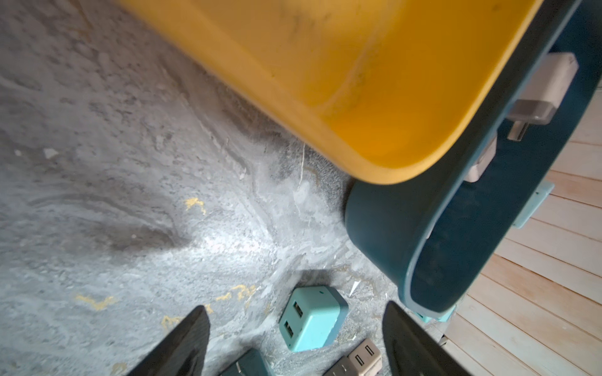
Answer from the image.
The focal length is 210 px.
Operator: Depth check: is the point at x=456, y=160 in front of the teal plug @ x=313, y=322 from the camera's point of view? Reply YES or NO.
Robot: YES
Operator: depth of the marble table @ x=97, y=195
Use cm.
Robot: 8.6
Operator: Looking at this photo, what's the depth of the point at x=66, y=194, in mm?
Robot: 81
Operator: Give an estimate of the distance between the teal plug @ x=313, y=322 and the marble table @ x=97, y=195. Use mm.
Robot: 149
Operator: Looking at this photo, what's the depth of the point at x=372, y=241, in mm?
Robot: 136
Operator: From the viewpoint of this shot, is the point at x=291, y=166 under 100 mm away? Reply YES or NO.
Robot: NO
